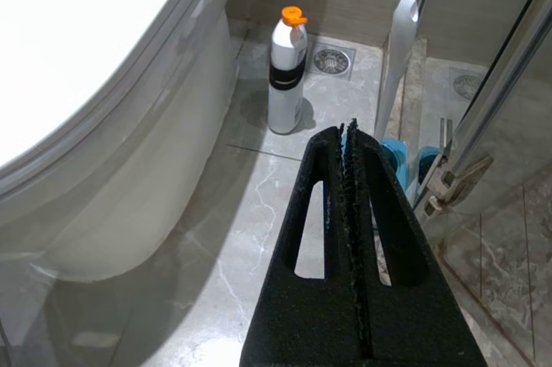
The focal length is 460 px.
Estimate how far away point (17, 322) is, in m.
0.604
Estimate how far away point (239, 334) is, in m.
0.605
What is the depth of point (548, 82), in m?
0.362
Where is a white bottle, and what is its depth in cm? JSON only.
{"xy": [287, 80], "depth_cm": 68.8}
